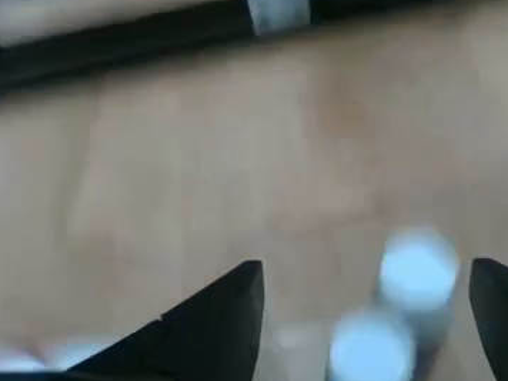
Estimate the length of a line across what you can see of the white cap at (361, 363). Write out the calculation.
True size ≈ 2.8 cm
Opposite edges: (328, 363), (414, 363)
Size in the image = 414 - 328 = 86 px
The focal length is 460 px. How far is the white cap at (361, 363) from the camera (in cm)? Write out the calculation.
Distance from the camera = focal length · true size / size in the image = 460 · 2.8 / 86 = 15.0 cm
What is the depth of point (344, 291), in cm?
27.0
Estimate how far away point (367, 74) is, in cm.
37.2
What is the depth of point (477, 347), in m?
0.244
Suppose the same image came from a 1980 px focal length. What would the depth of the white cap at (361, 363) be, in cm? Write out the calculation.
Distance from the camera = focal length · true size / size in the image = 1980 · 2.8 / 86 = 64.5 cm
